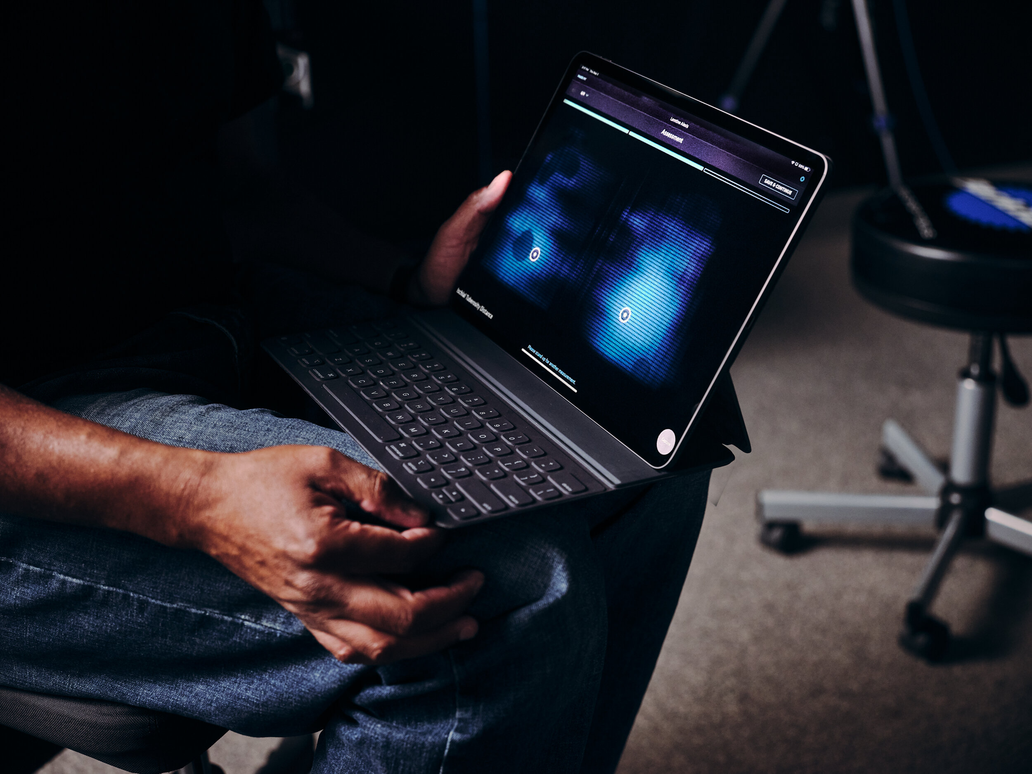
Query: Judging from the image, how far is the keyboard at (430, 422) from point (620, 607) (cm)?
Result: Around 18.7 centimeters.
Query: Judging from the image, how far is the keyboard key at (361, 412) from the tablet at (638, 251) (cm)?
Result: Around 19.6 centimeters.
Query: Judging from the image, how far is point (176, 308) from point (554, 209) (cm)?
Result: Around 25.7 centimeters.
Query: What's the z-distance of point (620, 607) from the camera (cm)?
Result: Somewhere near 85.7 centimeters.
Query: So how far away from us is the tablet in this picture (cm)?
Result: Close to 80.6 centimeters.
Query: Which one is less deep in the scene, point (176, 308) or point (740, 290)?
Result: Point (740, 290) is nearer.
